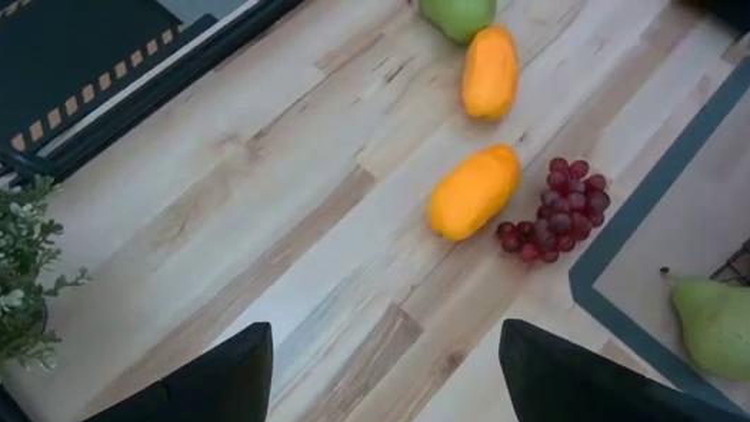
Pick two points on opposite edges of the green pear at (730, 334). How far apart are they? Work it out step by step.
Real size: about 7.8 cm
Opposite edges: (722, 376), (740, 286)
Size in the image = sqrt((740 - 722)^2 + (376 - 286)^2) = 92 px
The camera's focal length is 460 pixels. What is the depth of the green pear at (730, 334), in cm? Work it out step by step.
Depth = focal length * real size / size in the image = 460 * 7.8 / 92 = 39.0 cm
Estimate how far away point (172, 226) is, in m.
0.446
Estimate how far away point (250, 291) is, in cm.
42.9
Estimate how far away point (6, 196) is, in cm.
31.9
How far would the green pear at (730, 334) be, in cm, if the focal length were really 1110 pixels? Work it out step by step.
Depth = focal length * real size / size in the image = 1110 * 7.8 / 92 = 94.1 cm
